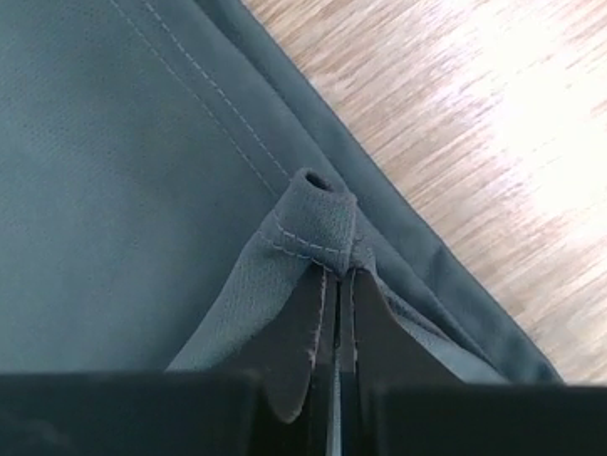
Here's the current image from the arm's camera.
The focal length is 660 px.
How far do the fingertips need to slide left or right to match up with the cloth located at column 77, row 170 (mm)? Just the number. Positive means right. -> -74
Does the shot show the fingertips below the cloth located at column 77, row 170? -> yes
